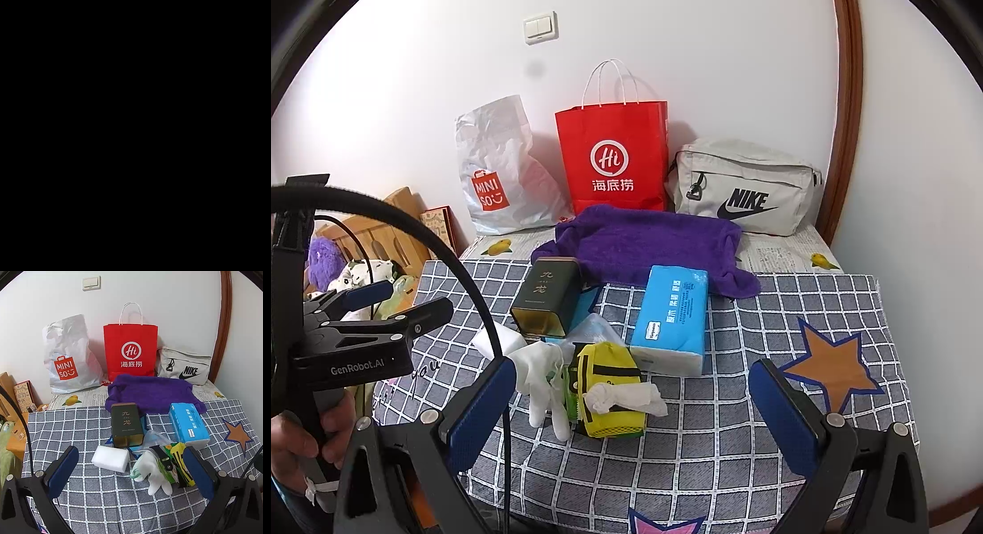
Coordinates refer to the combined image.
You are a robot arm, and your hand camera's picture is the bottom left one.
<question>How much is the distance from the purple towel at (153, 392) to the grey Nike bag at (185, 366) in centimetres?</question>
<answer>Best guess: 23.0 cm.</answer>
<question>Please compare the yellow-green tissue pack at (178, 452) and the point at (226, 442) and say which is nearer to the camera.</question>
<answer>The yellow-green tissue pack at (178, 452), by the look of it.</answer>
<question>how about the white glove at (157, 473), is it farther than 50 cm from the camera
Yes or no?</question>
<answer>no</answer>
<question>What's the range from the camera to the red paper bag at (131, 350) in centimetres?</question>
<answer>Somewhere near 51.3 cm.</answer>
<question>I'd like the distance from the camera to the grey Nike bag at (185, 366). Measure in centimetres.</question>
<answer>The grey Nike bag at (185, 366) sits about 56.9 cm away.</answer>
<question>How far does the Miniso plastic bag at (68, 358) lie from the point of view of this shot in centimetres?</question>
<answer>It's 40.3 cm away.</answer>
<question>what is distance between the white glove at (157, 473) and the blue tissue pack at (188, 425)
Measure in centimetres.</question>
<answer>Somewhere around 17.5 cm.</answer>
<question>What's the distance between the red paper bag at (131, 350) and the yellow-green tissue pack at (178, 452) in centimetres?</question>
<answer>The distance is about 44.4 cm.</answer>
